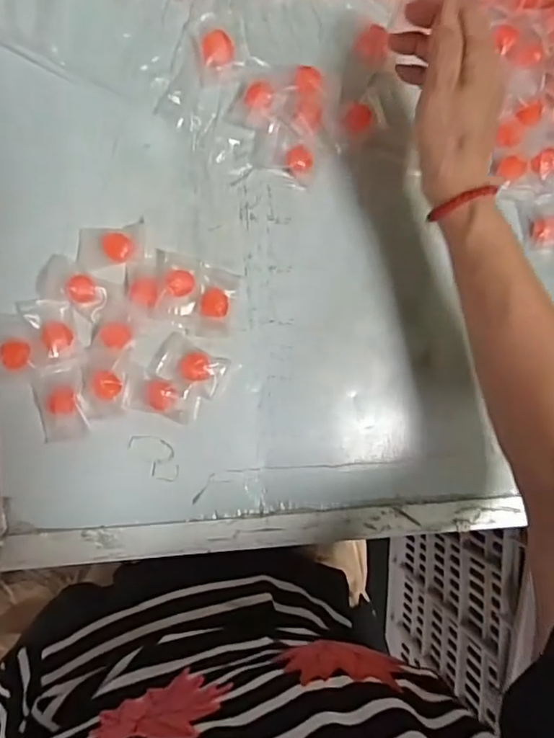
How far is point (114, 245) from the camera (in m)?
0.380
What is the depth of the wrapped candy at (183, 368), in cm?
39.6
